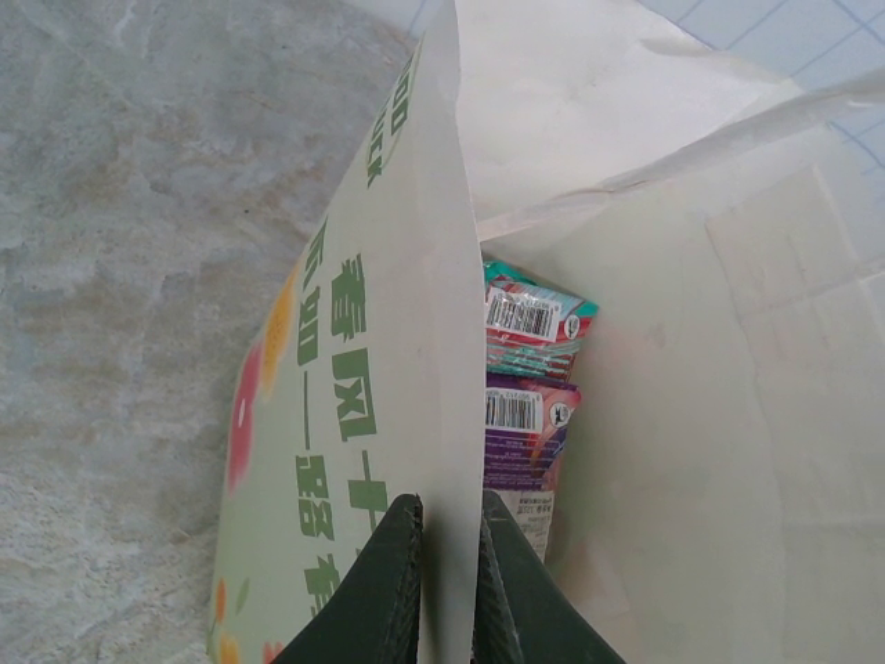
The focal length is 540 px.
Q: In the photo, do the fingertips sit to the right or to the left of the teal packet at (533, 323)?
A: left
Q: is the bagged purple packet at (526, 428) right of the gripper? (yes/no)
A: yes
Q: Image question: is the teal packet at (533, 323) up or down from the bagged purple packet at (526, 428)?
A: up
